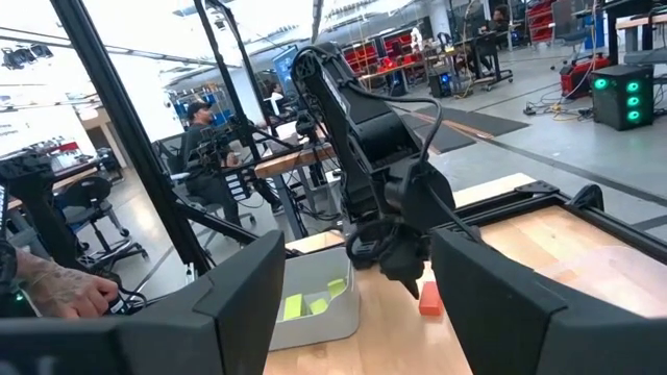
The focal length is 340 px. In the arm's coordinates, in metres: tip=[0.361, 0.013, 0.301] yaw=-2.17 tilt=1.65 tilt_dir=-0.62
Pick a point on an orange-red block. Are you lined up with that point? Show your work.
Orange-red block: pixel (431, 308)
Spot straight below the gripper: below the picture
Gap right in the picture ≈ 0.046 m
Gap up in the picture ≈ 0.324 m
Picture right, in the arm's axes = (cos(yaw), sin(yaw)) = (cos(-2.17), sin(-2.17)) = (-0.564, -0.826)
Picture up, in the arm's axes = (-sin(yaw), cos(yaw)) = (0.826, -0.564)
Move = gap right × picture right + gap up × picture up = 0.046 × (-0.564, -0.826) + 0.324 × (0.826, -0.564) = (0.242, -0.221) m
Goal = tip + move = (0.361, 0.013) + (0.242, -0.221) = (0.603, -0.208) m
Distance to move = √(0.242² + (-0.221)²) = 0.328 m
Lined up (within 0.02 m)? 0.328 ≥ 0.02, so no
